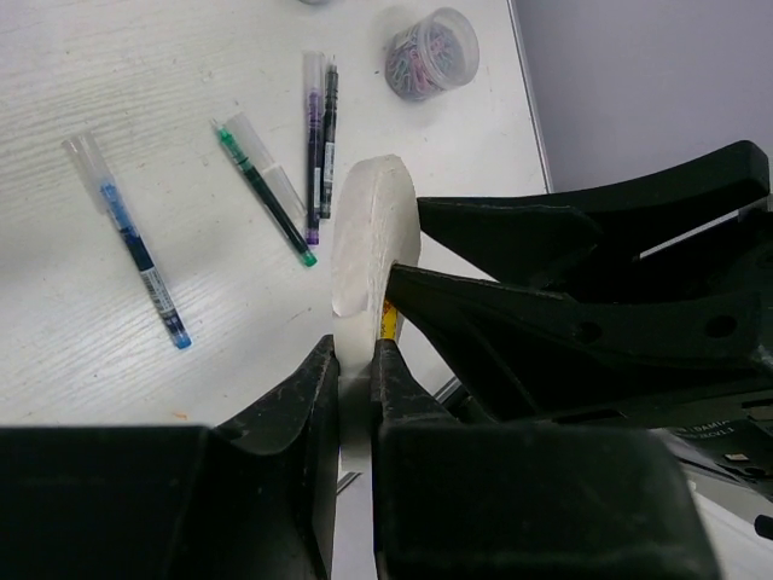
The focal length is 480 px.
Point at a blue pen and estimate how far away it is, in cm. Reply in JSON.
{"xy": [98, 178], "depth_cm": 27.7}
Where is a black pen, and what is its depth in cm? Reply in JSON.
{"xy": [331, 103], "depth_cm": 35.9}
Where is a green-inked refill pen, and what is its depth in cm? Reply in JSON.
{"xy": [237, 135], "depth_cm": 32.0}
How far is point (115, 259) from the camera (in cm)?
28.9
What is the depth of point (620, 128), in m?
0.522
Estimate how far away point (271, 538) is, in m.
0.060
